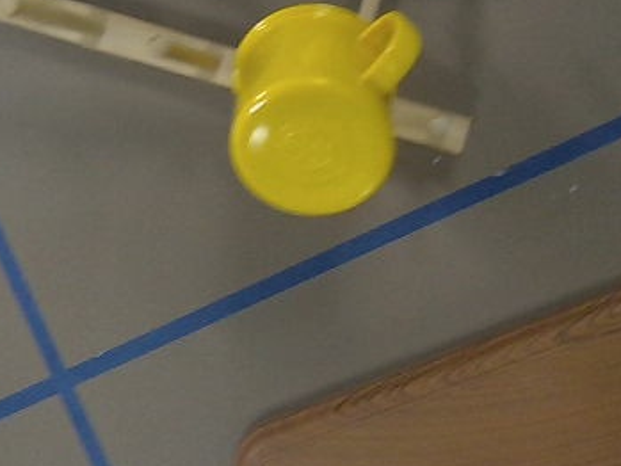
Side to side, the width of the yellow mug is about 0.064 m.
The overall length of the yellow mug works out to 0.094 m.
The range from the camera to the yellow mug is 0.324 m.
